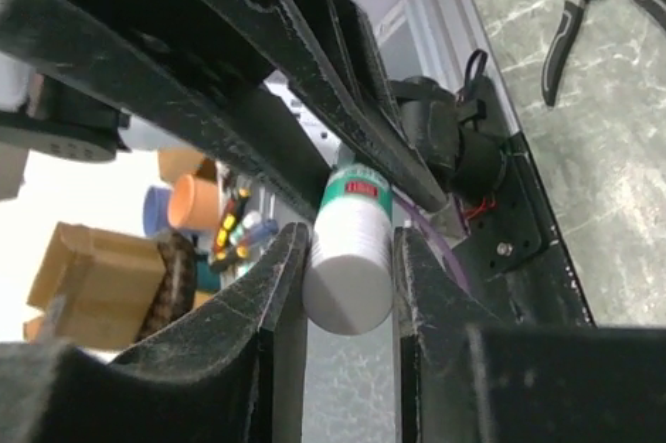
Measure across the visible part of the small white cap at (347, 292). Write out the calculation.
Physical size ~ 1.7 cm
Endpoints: (347, 255), (347, 334)
Apparent size = 334 - 255 = 79 px
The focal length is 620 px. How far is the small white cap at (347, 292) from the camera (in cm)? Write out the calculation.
Depth = focal length * physical size / apparent size = 620 * 1.7 / 79 = 13.3 cm
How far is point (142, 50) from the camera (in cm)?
15.7
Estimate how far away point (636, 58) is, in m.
0.500
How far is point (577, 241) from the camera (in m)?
0.502
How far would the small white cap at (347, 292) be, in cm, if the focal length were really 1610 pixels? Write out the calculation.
Depth = focal length * physical size / apparent size = 1610 * 1.7 / 79 = 34.6 cm
